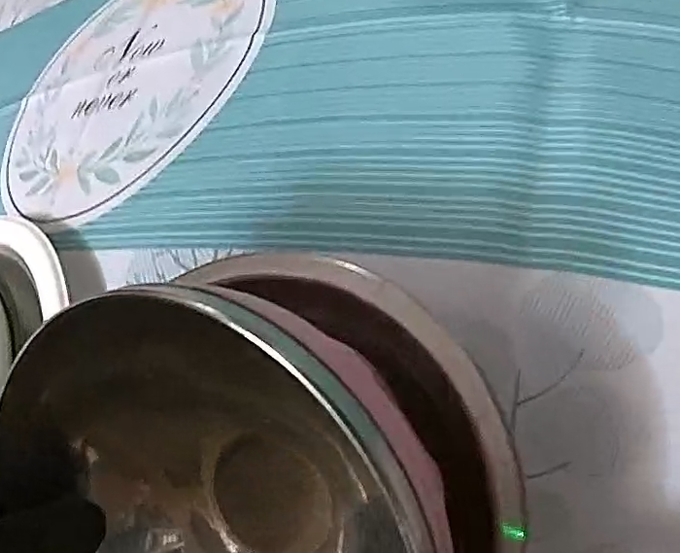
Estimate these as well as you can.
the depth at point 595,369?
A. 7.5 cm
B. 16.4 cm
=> B
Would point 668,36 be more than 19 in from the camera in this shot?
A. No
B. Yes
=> A
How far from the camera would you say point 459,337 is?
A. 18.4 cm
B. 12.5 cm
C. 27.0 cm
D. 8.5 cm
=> A
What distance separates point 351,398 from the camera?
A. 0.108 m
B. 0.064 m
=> A
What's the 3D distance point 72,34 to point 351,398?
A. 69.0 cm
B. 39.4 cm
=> B
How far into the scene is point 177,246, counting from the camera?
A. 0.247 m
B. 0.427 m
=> A
